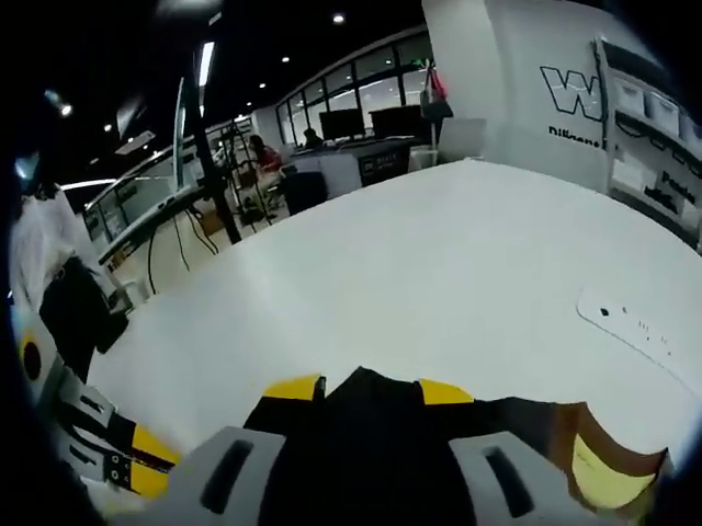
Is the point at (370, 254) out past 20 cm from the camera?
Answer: yes
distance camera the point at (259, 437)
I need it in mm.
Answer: approximately 53 mm
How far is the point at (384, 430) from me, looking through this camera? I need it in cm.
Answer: approximately 9.8 cm
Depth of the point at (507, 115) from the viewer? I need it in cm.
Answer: approximately 139.2 cm
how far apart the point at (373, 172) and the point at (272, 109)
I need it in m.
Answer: approximately 5.131 m
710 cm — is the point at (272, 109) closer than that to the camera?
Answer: yes
